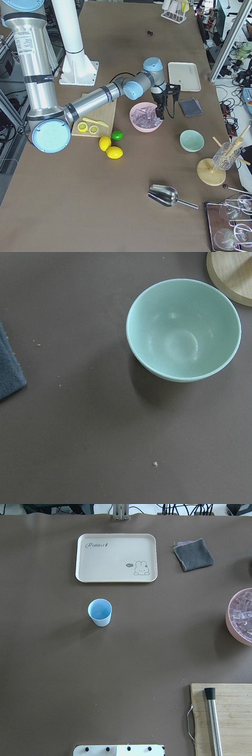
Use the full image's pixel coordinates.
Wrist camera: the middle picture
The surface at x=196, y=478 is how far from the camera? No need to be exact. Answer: Roughly 31 cm from the viewpoint.
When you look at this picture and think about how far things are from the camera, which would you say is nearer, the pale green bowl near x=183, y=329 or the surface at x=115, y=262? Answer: The pale green bowl near x=183, y=329 is closer to the camera.
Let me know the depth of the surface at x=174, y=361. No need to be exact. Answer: I'd say 35 cm.
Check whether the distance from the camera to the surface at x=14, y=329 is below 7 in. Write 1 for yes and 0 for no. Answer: 0
